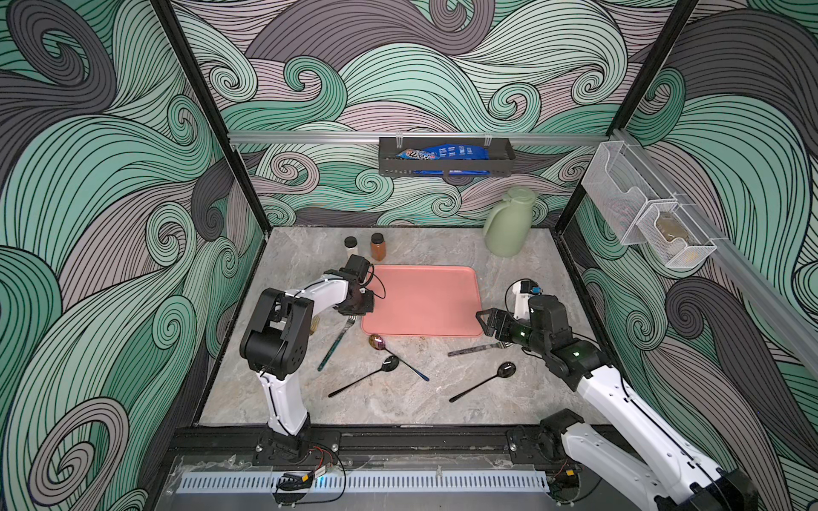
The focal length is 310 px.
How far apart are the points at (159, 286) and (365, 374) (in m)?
0.553
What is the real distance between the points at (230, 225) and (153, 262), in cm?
34.2
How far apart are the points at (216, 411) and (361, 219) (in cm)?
77.1
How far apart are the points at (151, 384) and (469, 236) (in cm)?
104.3
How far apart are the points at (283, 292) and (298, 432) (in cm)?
30.7
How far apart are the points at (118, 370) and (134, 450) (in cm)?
18.6
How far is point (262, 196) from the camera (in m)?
1.158
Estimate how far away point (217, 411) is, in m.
0.804
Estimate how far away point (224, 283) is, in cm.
99.3
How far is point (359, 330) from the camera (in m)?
0.959
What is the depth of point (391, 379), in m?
0.857
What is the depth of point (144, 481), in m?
0.681
